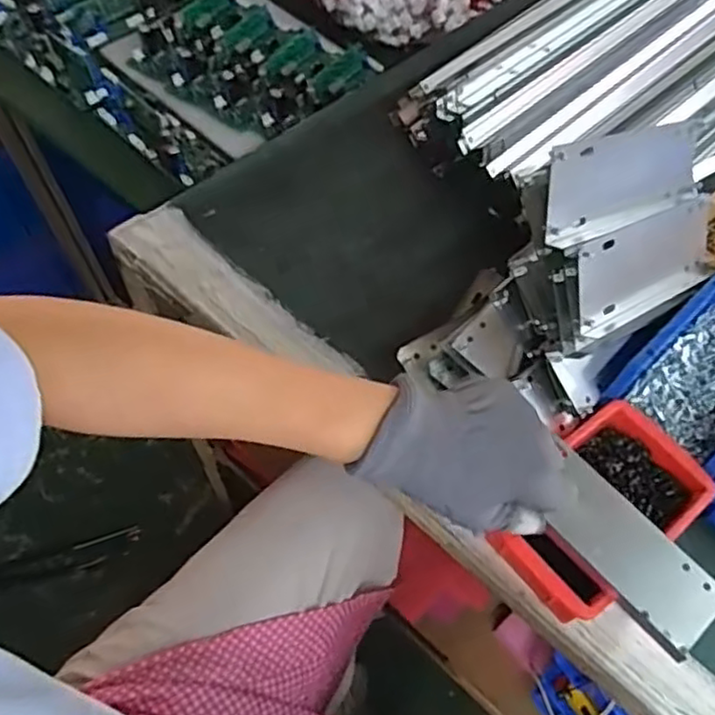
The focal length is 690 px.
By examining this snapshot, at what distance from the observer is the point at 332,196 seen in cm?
68.0

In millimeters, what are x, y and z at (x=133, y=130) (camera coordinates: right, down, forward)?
(-243, -247, 812)

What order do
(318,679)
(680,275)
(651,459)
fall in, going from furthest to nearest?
(318,679), (680,275), (651,459)

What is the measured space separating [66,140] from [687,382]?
29.01 inches

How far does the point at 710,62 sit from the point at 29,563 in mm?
1283

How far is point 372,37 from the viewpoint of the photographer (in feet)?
2.91

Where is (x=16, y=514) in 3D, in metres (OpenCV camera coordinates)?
(-0.614, 0.291, 1.305)

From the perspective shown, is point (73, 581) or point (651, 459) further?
point (73, 581)

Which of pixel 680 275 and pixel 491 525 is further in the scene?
pixel 680 275

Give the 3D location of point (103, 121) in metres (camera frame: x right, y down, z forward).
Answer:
(-0.282, -0.264, 0.835)

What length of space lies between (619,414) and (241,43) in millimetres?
651

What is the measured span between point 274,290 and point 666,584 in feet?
1.30

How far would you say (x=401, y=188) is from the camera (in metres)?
0.69

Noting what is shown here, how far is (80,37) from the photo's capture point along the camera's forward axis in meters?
0.90

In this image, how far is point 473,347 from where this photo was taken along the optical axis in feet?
1.73

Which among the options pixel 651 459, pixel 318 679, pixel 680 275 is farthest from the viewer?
pixel 318 679

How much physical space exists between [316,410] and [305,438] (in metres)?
0.02

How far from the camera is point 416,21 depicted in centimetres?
88.1

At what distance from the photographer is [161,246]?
637 mm

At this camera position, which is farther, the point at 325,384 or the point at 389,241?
the point at 389,241

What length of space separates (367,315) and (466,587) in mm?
410

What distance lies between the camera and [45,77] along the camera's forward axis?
0.86 m

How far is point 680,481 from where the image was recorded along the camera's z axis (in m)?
0.47
